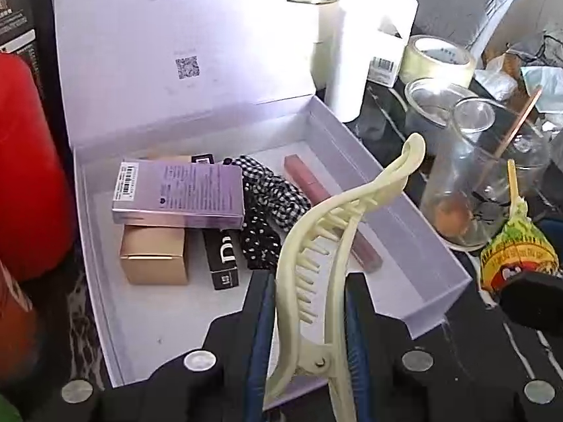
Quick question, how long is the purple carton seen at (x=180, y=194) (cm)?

9.1

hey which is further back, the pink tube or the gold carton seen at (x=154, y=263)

pink tube

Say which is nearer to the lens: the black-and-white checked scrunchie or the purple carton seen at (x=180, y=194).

purple carton

